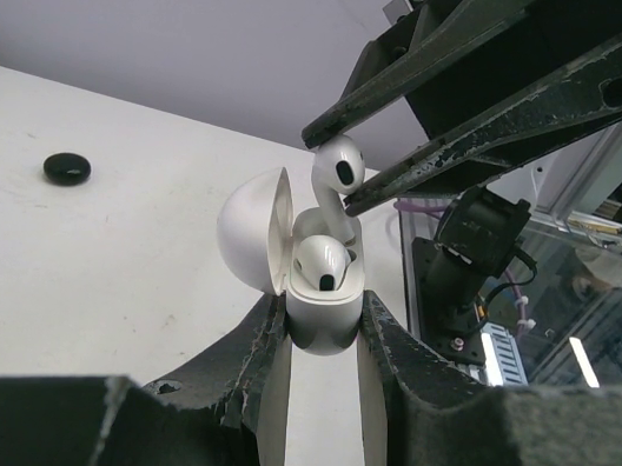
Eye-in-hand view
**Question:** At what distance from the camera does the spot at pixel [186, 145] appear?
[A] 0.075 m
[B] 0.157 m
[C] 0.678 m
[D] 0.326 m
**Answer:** C

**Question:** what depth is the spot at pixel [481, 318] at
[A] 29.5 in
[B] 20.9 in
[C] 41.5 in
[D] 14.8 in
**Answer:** B

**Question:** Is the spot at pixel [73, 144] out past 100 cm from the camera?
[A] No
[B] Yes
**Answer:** A

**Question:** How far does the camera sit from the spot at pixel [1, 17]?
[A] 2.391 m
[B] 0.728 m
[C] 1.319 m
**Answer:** B

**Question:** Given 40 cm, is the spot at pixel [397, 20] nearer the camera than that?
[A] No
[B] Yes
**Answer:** B

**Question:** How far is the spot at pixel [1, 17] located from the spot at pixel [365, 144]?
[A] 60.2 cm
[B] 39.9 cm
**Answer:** A

